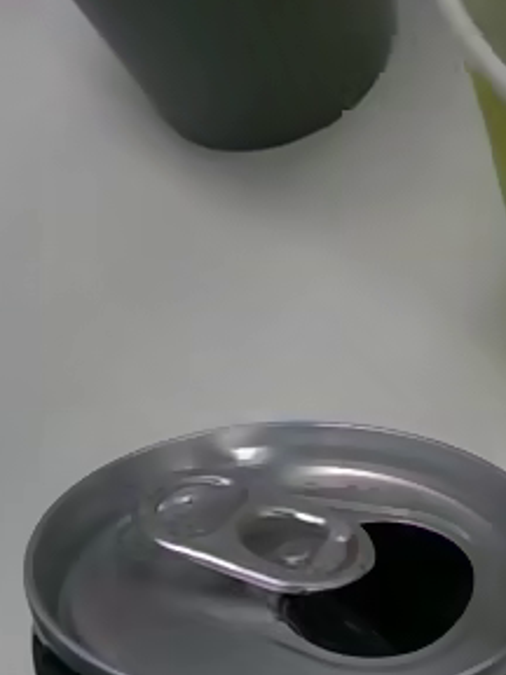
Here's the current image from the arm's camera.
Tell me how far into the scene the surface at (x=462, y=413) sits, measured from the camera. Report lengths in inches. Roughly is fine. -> It's roughly 17 inches from the lens.
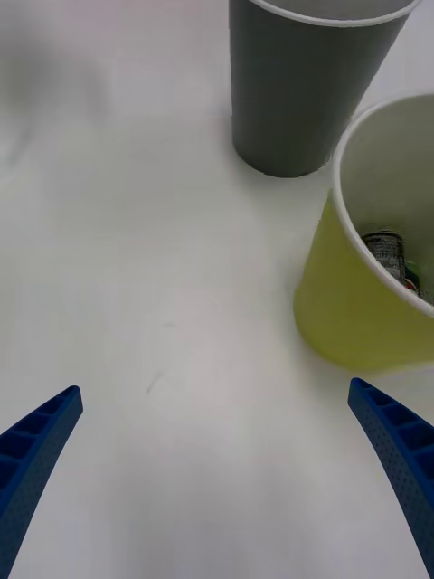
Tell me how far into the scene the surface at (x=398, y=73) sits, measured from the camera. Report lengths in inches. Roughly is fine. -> It's roughly 25 inches from the lens.
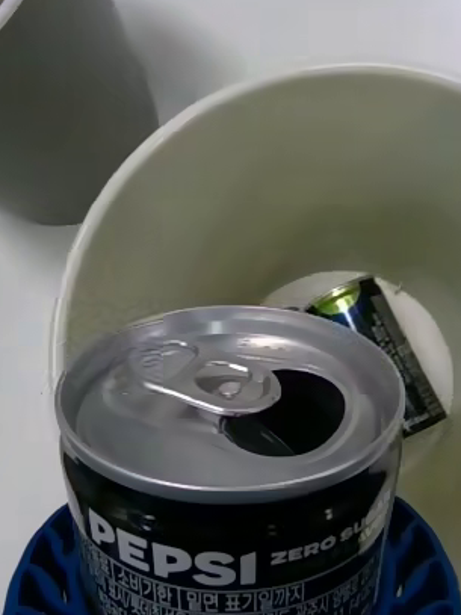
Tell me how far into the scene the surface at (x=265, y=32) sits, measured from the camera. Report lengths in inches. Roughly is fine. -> It's roughly 19 inches from the lens.
